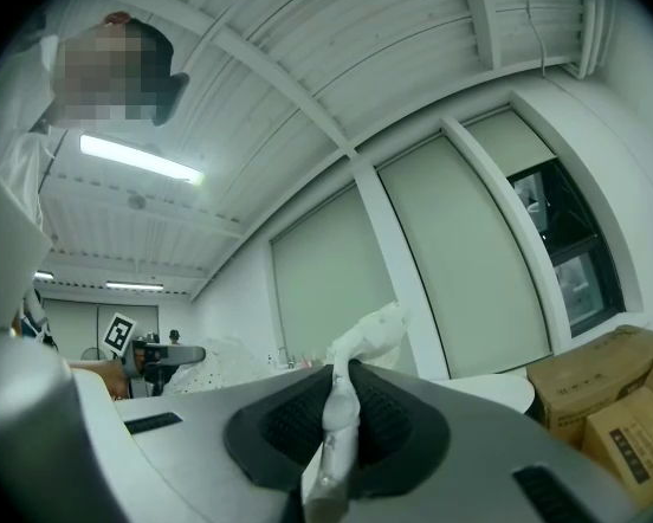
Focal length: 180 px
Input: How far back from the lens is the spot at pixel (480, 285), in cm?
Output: 101.5 cm
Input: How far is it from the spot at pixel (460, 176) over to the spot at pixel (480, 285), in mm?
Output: 934 mm
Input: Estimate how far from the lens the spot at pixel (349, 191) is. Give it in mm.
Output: 1903 mm
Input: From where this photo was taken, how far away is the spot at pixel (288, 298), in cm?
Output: 217.7 cm
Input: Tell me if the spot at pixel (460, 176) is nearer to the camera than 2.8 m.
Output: yes
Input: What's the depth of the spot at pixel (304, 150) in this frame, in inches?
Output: 67.9 in
